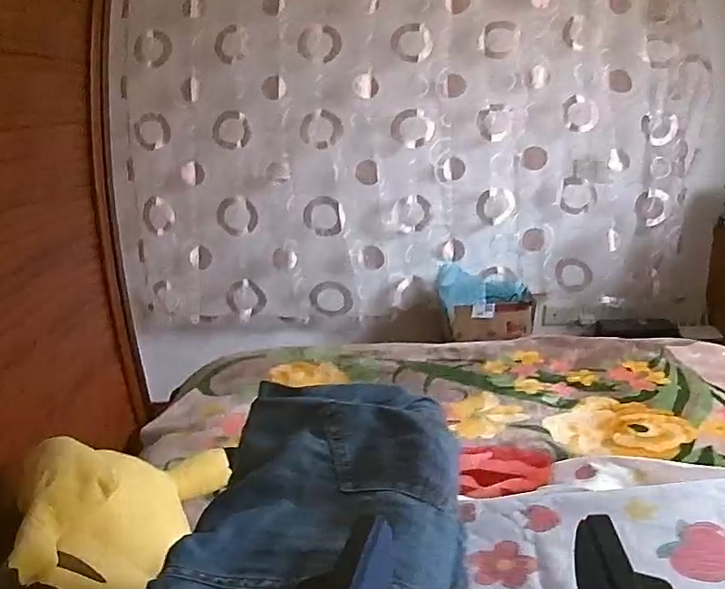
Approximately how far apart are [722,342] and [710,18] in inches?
54.33

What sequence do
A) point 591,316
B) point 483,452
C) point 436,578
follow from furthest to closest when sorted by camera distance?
1. point 591,316
2. point 483,452
3. point 436,578

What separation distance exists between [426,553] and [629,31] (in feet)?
6.883

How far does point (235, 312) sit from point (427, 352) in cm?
97.0

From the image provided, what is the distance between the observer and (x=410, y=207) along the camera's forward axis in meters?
2.022

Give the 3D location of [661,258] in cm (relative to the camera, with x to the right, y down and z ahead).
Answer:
(117.1, -17.6, 200.0)

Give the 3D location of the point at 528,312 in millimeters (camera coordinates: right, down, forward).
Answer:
(574, 56, 1880)

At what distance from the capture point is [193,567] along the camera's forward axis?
308mm

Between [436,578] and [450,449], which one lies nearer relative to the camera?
[436,578]

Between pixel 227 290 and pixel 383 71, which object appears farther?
pixel 227 290

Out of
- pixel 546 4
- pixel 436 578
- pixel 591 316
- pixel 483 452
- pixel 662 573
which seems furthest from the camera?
pixel 591 316

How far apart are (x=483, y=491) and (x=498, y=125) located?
1.446m

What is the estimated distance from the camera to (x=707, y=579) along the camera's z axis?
0.332m

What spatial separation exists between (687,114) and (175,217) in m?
1.988

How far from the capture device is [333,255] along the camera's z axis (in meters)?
2.068

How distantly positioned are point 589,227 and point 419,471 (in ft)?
6.129

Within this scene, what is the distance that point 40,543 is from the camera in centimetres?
47.3

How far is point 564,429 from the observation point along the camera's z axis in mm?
1058

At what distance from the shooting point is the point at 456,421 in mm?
1123

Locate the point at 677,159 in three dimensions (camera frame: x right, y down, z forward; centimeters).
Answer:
(118.4, -57.3, 189.2)

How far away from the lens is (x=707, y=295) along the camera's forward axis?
80.96 inches

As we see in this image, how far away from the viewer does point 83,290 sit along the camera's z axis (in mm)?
1006

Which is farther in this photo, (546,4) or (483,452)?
(546,4)
